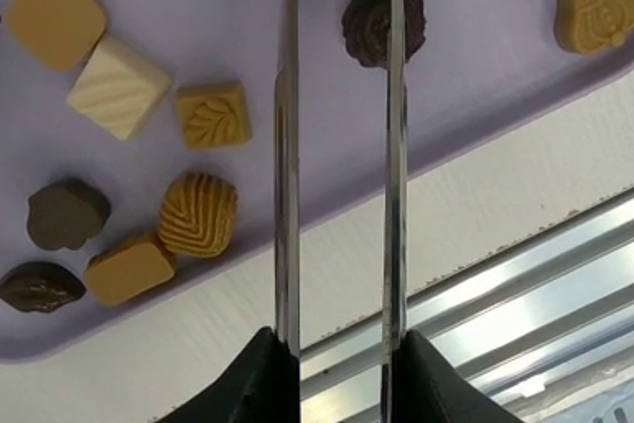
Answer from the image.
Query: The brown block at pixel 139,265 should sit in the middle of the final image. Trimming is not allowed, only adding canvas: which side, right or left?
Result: left
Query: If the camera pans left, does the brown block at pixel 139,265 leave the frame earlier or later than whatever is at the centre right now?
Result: later
